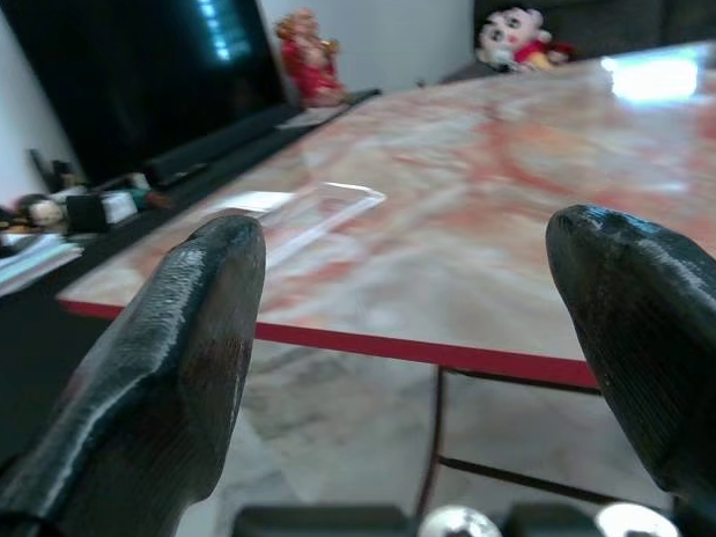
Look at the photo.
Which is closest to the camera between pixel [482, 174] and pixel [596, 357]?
pixel [596, 357]
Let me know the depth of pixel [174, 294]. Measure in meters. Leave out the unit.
0.064
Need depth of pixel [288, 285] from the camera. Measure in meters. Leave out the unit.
0.388
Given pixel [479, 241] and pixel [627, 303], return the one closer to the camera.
pixel [627, 303]
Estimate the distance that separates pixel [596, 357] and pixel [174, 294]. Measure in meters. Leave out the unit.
0.073
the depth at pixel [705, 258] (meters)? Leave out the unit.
0.068
